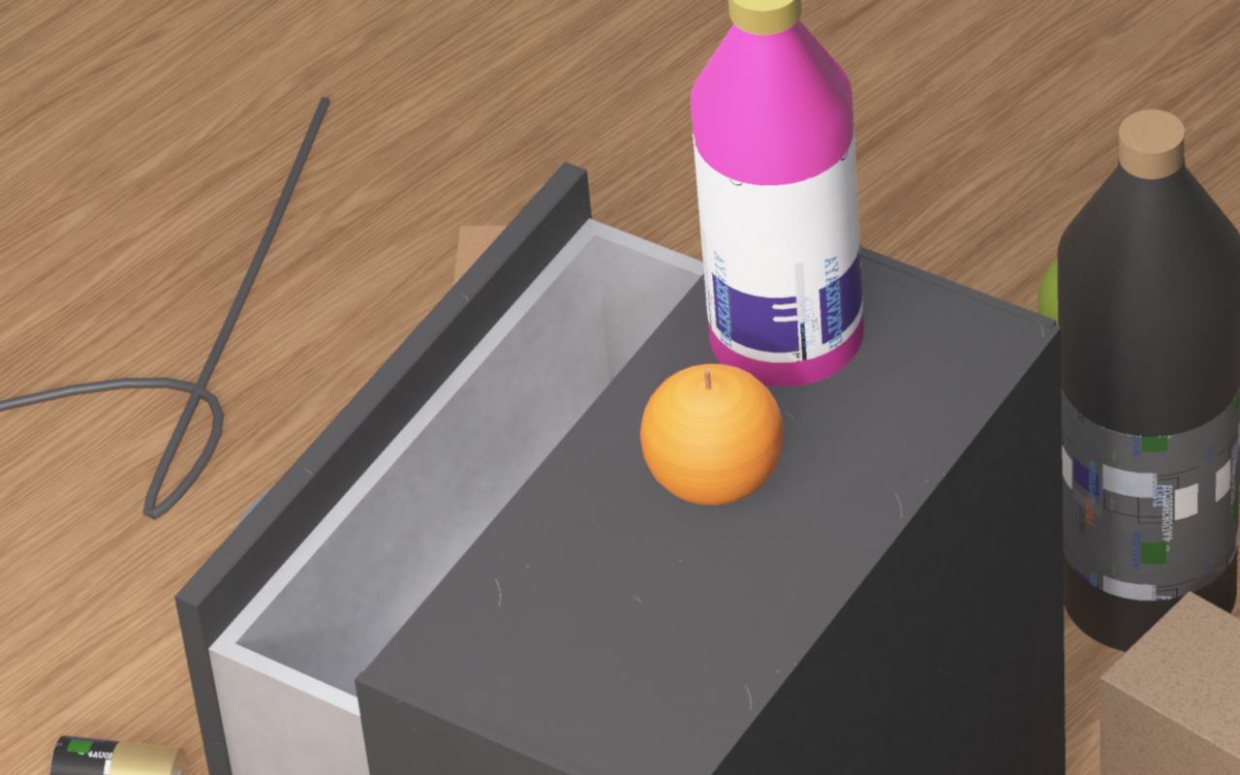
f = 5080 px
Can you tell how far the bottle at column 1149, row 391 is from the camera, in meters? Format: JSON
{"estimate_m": 2.39}
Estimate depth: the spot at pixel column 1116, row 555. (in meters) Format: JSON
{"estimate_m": 2.47}
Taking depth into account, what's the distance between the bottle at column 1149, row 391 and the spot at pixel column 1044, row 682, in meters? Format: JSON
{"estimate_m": 0.15}
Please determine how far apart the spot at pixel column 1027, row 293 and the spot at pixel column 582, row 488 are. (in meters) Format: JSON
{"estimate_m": 0.60}
